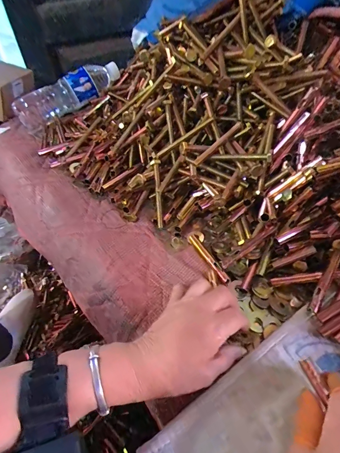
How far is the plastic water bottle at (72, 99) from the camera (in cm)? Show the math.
Opposite edges: (21, 123), (115, 62)
True span ~ 23.5 cm
Span in the image = sqrt((115 - 21)**2 + (123 - 62)**2) = 112 px
Focal length ~ 280 px
Depth = focal length * true span / span in the image = 280 * 23.5 / 112 = 58.8 cm
